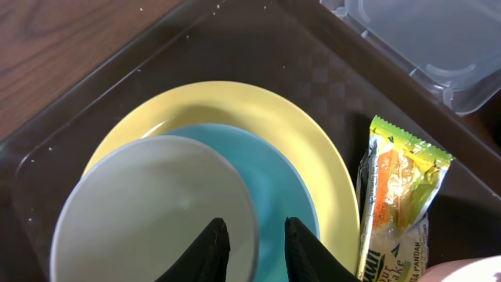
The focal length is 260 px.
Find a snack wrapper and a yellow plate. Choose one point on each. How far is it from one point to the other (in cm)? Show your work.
Snack wrapper: pixel (404, 164), depth ≈ 15.7 cm
Yellow plate: pixel (239, 105), depth ≈ 18.2 cm
Gap across the image ≈ 11.2 cm
Depth gap = 18.2 - 15.7 = 2.5 cm
Distance = √(gap across the image² + depth gap²) = √(11.2² + 2.5²) = 11.5 cm
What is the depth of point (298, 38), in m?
0.204
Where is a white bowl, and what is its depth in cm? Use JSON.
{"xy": [162, 185], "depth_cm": 12.4}
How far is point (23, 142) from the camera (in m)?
0.204
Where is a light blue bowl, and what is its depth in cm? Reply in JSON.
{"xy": [270, 175], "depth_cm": 14.4}
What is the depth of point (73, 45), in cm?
23.7
